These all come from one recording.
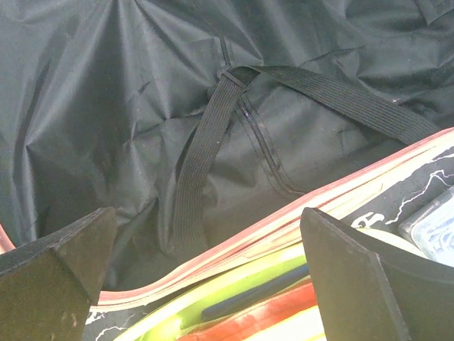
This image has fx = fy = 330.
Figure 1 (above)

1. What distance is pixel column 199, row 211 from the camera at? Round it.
In this image, the depth of pixel column 199, row 211 is roughly 10 inches.
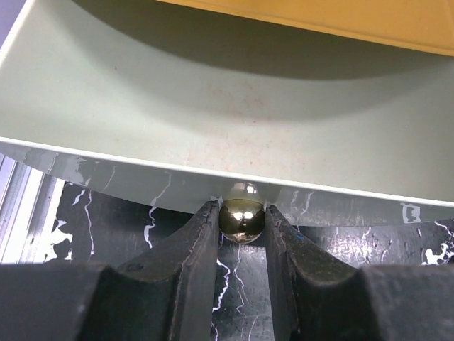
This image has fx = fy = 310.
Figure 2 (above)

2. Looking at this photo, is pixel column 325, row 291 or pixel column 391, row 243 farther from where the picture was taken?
When pixel column 325, row 291 and pixel column 391, row 243 are compared by camera distance, the farther is pixel column 391, row 243.
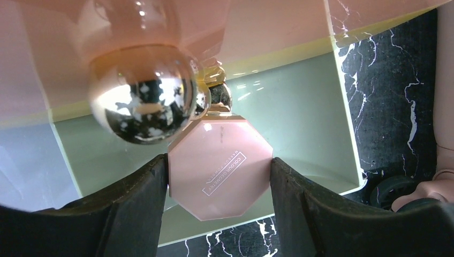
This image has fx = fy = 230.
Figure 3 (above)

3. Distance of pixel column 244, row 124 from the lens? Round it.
The z-distance from the camera to pixel column 244, row 124 is 5 inches.
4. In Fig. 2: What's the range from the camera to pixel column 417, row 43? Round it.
In camera coordinates, pixel column 417, row 43 has a depth of 6 inches.
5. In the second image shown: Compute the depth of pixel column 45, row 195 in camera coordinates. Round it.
The camera sees pixel column 45, row 195 at a depth of 8 inches.
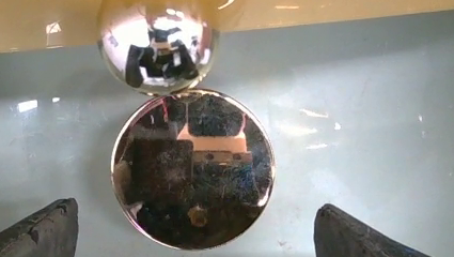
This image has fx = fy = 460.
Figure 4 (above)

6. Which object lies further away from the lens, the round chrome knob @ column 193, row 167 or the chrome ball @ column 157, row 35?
Depth comparison of the round chrome knob @ column 193, row 167 and the chrome ball @ column 157, row 35: the farther is the round chrome knob.
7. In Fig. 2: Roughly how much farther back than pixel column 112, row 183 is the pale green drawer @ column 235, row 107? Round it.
How much farther the pale green drawer @ column 235, row 107 is than pixel column 112, row 183 from the camera: 3 inches.
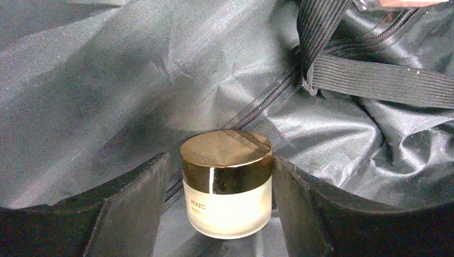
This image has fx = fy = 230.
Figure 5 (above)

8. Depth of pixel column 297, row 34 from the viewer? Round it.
Seen from the camera, pixel column 297, row 34 lies at a depth of 6 inches.
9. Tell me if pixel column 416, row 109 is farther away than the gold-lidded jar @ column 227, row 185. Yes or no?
yes
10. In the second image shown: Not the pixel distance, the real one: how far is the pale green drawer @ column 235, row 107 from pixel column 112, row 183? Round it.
Taking depth into account, the pale green drawer @ column 235, row 107 and pixel column 112, row 183 are 4 inches apart.
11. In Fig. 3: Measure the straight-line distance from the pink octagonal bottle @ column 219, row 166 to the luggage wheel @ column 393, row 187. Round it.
The distance separating the pink octagonal bottle @ column 219, row 166 and the luggage wheel @ column 393, row 187 is roughly 9 inches.
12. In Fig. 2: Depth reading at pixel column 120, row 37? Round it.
Looking through the camera, pixel column 120, row 37 is about 7 inches away.
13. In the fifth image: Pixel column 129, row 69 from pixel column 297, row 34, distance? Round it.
A string stretched from pixel column 129, row 69 to pixel column 297, row 34 would measure 4 inches.
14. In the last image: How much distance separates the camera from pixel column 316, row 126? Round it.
Pixel column 316, row 126 sits 7 inches from the camera.
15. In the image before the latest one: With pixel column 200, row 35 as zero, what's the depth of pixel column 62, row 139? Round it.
Subtracting the depth of pixel column 200, row 35 from that of pixel column 62, row 139 gives 4 inches.
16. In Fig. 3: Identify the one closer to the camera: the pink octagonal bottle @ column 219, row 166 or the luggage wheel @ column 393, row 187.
Of the luggage wheel @ column 393, row 187 and the pink octagonal bottle @ column 219, row 166, the one nearer the lens is the pink octagonal bottle.
